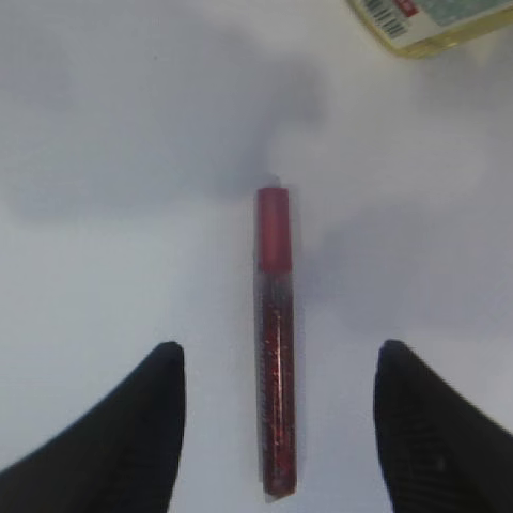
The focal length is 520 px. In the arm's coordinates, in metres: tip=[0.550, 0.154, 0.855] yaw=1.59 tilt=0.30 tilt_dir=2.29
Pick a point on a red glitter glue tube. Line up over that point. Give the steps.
Red glitter glue tube: pixel (274, 342)
Spot straight below the gripper: (224, 279)
Gap right in the image ≈ 0.017 m
Gap up in the image ≈ -0.022 m
Image right, in the arm's axes = (cos(yaw), sin(yaw)) = (cos(1.59), sin(1.59)) = (-0.019, 1.000)
Image up, in the arm's axes = (-sin(yaw), cos(yaw)) = (-1.000, -0.019)
Move = gap right * image right + gap up * image up = 0.017 * (-0.019, 1.000) + (-0.022) * (-1.000, -0.019) = (0.022, 0.017) m
Goal = tip + move = (0.550, 0.154) + (0.022, 0.017) = (0.572, 0.171) m
Length of the move = sqrt(0.022^2 + 0.017^2) = 0.028 m
Already lined up (within 0.02 m)? 0.028 >= 0.02, so no
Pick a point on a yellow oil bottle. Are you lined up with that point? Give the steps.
Yellow oil bottle: pixel (442, 16)
Spot straight below the gripper: (224, 279)
Gap right in the image ≈ 0.070 m
Gap up in the image ≈ 0.096 m
Image right, in the arm's axes = (cos(yaw), sin(yaw)) = (cos(1.59), sin(1.59)) = (-0.019, 1.000)
Image up, in the arm's axes = (-sin(yaw), cos(yaw)) = (-1.000, -0.019)
Move = gap right * image right + gap up * image up = 0.070 * (-0.019, 1.000) + 0.096 * (-1.000, -0.019) = (-0.097, 0.068) m
Goal = tip + move = (0.550, 0.154) + (-0.097, 0.068) = (0.453, 0.222) m
Length of the move = sqrt((-0.097)^2 + 0.068^2) = 0.118 m
Lined up (within 0.02 m)? 0.118 >= 0.02, so no
